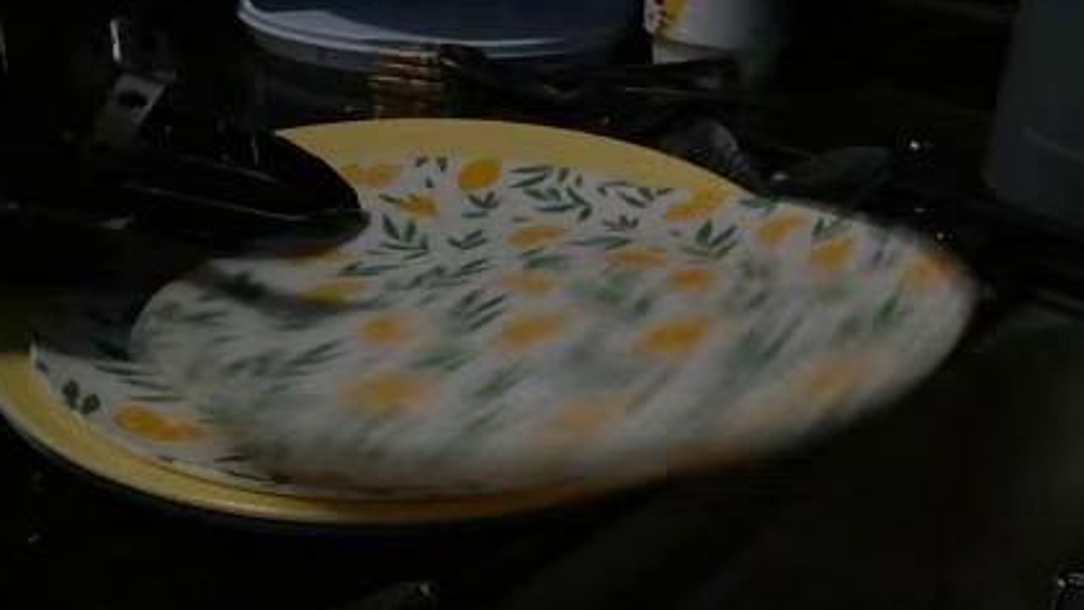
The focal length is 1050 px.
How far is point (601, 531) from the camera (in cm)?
22.8
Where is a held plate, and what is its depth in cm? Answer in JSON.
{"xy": [539, 333], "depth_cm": 25.2}
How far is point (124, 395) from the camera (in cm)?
21.8
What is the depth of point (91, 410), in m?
0.211
